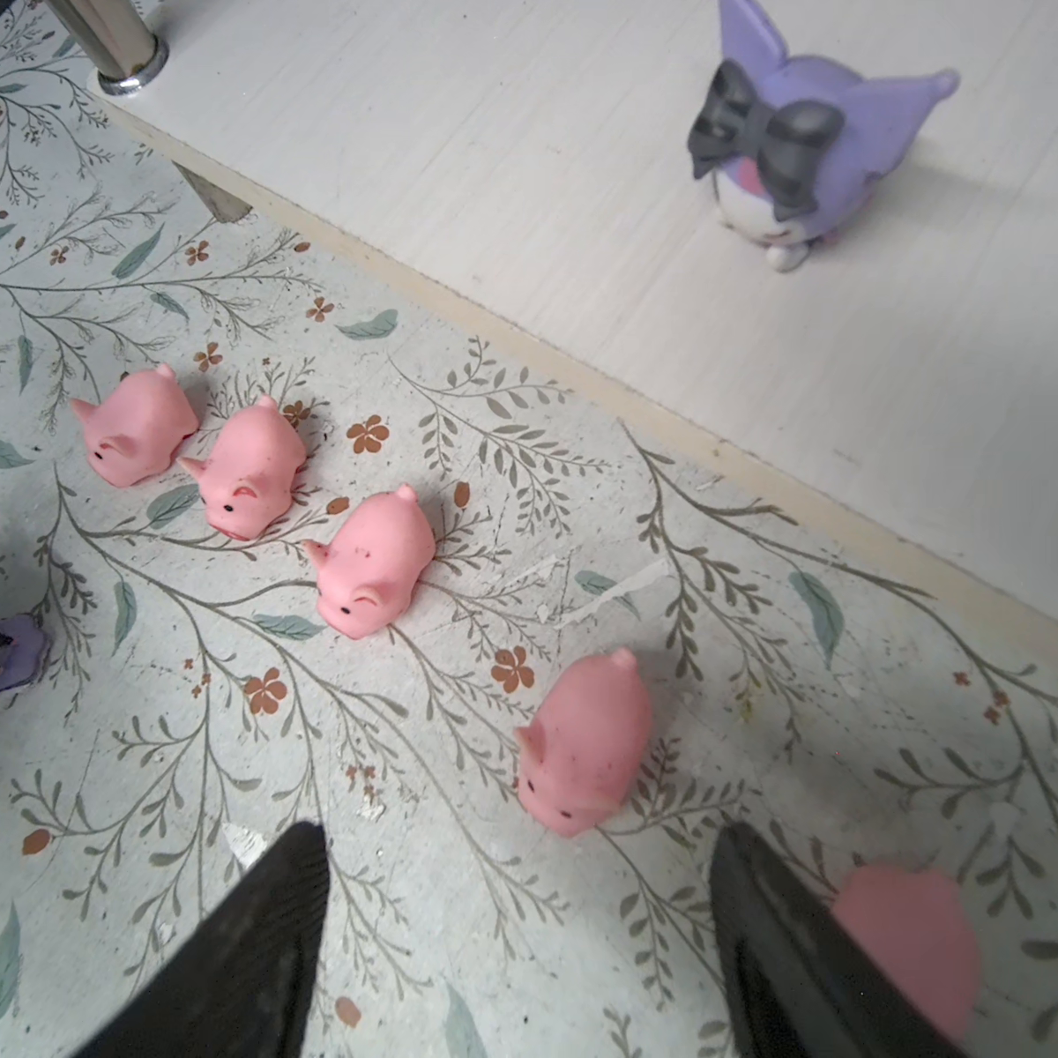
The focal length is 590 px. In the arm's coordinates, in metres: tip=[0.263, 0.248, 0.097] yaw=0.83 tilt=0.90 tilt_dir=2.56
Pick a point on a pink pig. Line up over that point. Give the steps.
Pink pig: at (583, 740)
Spot straight below the gripper: (565, 831)
Error right in the picture: about 0.007 m
Error up in the picture: about 0.021 m
Picture right, in the arm's axes = (cos(yaw), sin(yaw)) = (cos(0.83), sin(0.83)) = (0.675, 0.738)
Picture up, in the arm's axes = (-sin(yaw), cos(yaw)) = (-0.738, 0.675)
Move = error right * picture right + error up * picture up = 0.007 * (0.675, 0.738) + 0.021 * (-0.738, 0.675) = (-0.011, 0.019) m
New position = tip + move = (0.263, 0.248) + (-0.011, 0.019) = (0.252, 0.267) m
Length of the move = sqrt((-0.011)^2 + 0.019^2) = 0.022 m
Lined up before moving (within 0.02 m)? 0.022 >= 0.02, so no
